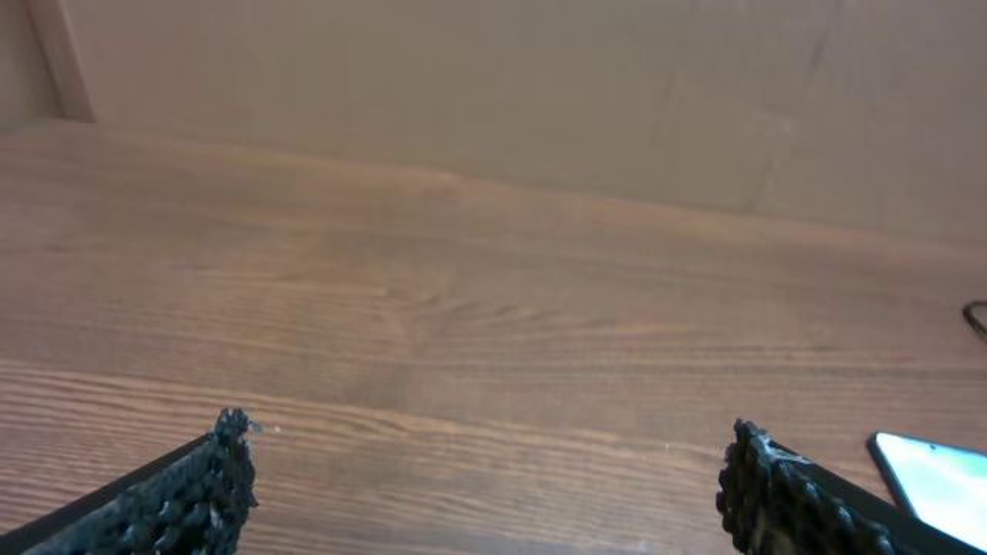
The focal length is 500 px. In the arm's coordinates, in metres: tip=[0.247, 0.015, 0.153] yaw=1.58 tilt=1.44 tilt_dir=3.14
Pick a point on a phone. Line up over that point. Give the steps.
Phone: pixel (933, 472)
Where the gripper would land: below the image
Offset right in the image ≈ 0.299 m
Offset up in the image ≈ 0.132 m
Image right, in the arm's axes = (cos(yaw), sin(yaw)) = (cos(1.58), sin(1.58)) = (-0.009, 1.000)
Image up, in the arm's axes = (-sin(yaw), cos(yaw)) = (-1.000, -0.009)
Move = offset right × image right + offset up × image up = 0.299 × (-0.009, 1.000) + 0.132 × (-1.000, -0.009) = (-0.135, 0.298) m
Goal = tip + move = (0.247, 0.015) + (-0.135, 0.298) = (0.112, 0.313) m
Length of the move = √((-0.135)² + 0.298²) = 0.327 m
Lined up already (within 0.02 m)? 0.327 ≥ 0.02, so no
